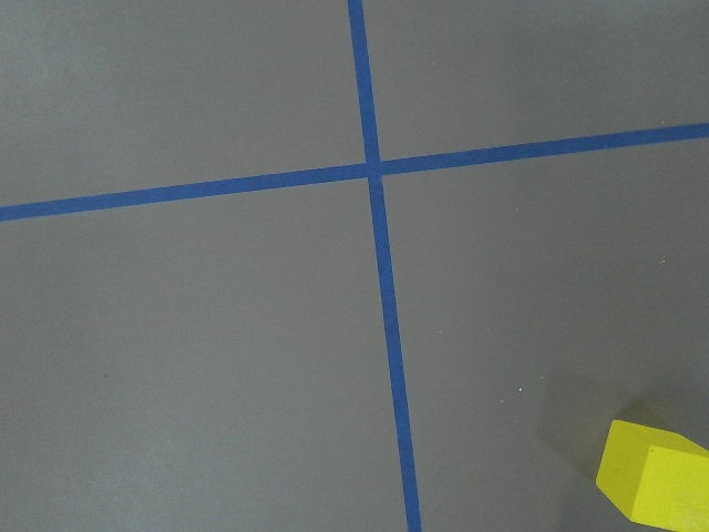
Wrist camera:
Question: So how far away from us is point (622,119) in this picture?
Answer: 0.352 metres

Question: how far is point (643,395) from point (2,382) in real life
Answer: 0.459 metres

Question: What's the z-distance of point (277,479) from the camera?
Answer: 0.371 metres

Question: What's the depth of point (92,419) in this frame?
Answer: 0.371 metres

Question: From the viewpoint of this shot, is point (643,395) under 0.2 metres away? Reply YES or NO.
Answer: NO

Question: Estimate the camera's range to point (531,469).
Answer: 0.367 metres

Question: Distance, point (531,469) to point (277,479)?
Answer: 0.182 metres

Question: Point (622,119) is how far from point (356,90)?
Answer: 0.184 metres

